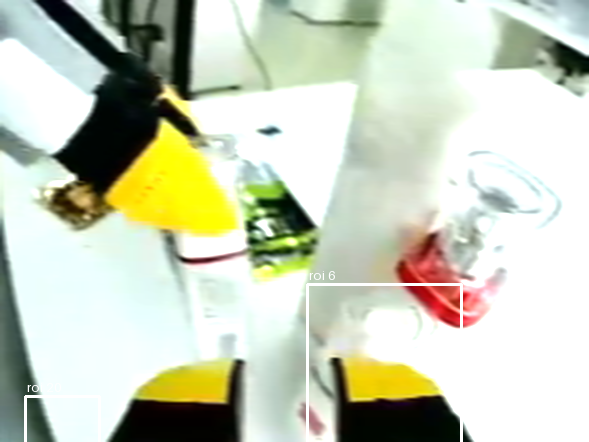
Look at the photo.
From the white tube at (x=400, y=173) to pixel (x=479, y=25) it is 105.2 inches.
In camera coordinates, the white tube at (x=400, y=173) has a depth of 6.1 inches.
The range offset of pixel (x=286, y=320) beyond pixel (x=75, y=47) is 6.8 inches.
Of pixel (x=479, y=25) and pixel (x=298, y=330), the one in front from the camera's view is pixel (x=298, y=330).
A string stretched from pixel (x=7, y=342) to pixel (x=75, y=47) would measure 8.0 inches.
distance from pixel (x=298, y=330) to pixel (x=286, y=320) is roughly 0.4 inches
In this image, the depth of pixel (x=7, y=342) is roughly 8.3 inches.
